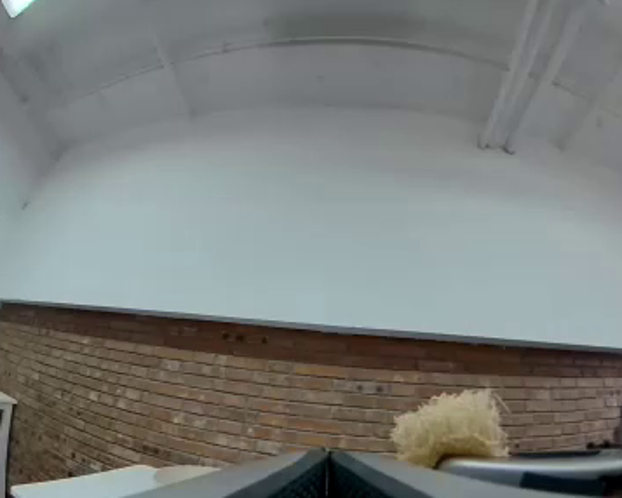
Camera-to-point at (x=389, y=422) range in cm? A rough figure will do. 89
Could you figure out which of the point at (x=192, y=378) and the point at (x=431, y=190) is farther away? point at (x=431, y=190)
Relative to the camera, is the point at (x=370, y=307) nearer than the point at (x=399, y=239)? Yes.
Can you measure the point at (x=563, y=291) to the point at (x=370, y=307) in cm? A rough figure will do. 106
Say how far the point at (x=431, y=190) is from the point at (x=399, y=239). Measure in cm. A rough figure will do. 42
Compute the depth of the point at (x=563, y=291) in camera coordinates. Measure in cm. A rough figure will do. 103
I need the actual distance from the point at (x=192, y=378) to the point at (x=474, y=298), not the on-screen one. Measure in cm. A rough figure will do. 136
